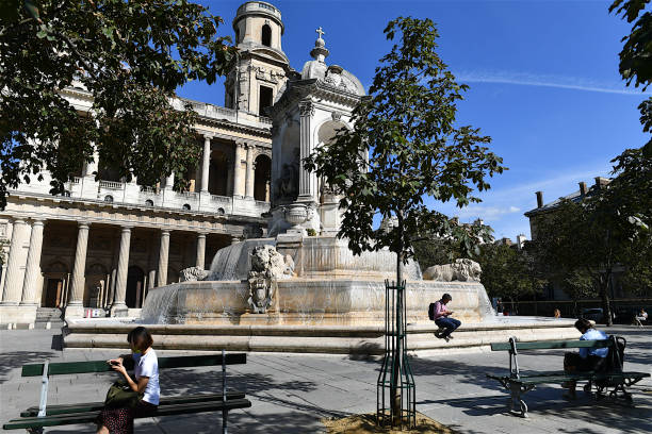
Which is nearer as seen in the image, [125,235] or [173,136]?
[173,136]

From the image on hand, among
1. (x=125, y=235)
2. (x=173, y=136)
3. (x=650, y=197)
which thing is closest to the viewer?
(x=650, y=197)

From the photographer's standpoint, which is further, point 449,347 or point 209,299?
point 209,299

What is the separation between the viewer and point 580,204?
27.1 meters

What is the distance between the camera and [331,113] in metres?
15.1

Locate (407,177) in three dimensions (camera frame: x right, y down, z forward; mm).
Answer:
(917, -450, 4719)

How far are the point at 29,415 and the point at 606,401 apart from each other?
621 cm

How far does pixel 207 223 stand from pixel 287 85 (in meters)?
24.0

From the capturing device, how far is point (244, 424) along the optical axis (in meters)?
4.13

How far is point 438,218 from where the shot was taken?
4.72m

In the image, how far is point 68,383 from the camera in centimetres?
607

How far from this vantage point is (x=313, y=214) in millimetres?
13664

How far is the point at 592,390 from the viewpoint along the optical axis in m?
5.89

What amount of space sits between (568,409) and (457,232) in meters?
2.56

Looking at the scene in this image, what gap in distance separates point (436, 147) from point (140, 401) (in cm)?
389

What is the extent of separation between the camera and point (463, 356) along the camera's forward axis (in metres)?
8.53

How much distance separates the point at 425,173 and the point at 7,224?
114ft

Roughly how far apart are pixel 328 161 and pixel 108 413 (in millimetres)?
3297

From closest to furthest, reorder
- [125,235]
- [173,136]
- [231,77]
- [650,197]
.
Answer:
[650,197]
[173,136]
[125,235]
[231,77]

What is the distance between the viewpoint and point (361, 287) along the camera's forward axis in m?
9.69

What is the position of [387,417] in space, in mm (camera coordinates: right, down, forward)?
(606, 1986, 4145)

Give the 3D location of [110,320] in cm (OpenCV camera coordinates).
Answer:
(-827, 398, 1608)

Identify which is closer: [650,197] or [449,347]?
[650,197]
